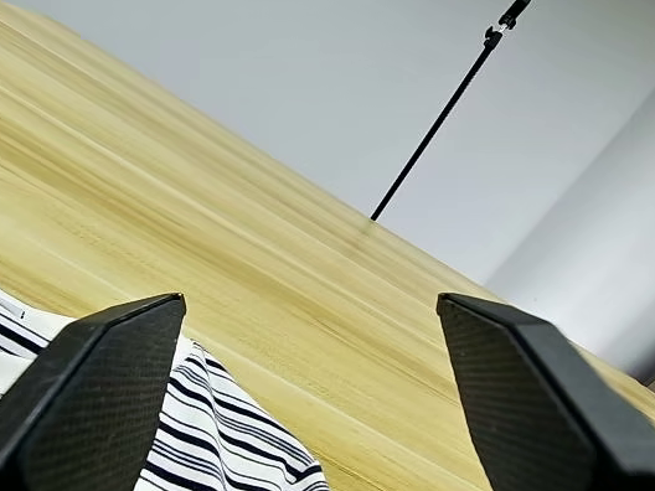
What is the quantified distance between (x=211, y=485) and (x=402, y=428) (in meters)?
0.164

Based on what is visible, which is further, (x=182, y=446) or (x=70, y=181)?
(x=70, y=181)

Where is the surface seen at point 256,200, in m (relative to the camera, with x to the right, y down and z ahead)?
(-0.110, -0.069, 0.585)

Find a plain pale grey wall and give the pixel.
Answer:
(294,60)

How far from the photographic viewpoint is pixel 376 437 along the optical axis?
0.251 meters

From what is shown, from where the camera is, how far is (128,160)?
43.6cm

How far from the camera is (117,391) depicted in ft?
0.226

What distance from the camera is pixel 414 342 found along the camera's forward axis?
437 mm

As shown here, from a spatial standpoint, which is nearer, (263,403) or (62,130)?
(263,403)

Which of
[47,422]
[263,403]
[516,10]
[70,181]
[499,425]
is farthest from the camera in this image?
[516,10]

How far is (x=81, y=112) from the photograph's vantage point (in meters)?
0.484

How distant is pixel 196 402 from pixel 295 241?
340 mm

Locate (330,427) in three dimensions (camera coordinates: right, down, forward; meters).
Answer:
(0.002, 0.118, 0.234)

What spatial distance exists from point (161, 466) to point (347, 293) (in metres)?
0.319

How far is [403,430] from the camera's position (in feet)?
0.899

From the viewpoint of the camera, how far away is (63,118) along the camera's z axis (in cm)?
43.3

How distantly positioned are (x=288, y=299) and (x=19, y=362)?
223 millimetres

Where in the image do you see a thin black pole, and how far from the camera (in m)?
(441, 120), 1.035 m

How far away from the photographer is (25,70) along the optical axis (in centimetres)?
49.9
